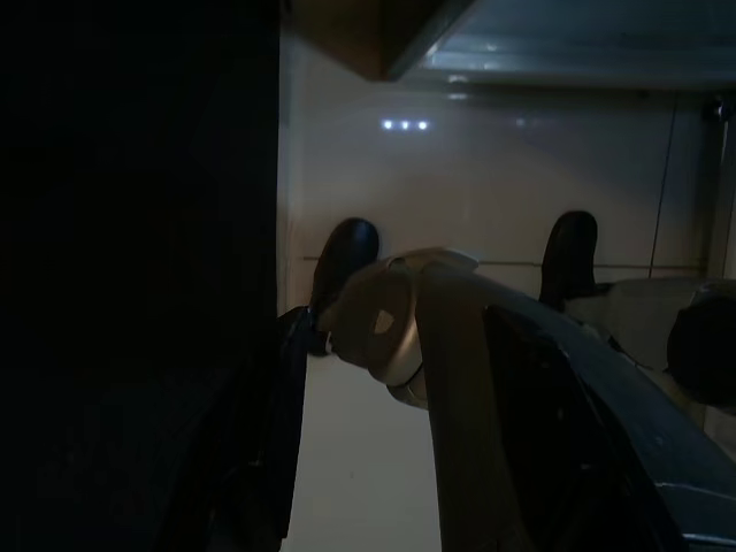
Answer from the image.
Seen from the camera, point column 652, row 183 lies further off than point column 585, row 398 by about 60.8cm.
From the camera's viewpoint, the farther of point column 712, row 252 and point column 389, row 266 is point column 712, row 252.
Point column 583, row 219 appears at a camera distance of 66.3cm.
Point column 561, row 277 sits 63.9cm from the camera.
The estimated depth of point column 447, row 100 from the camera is 61.9cm.
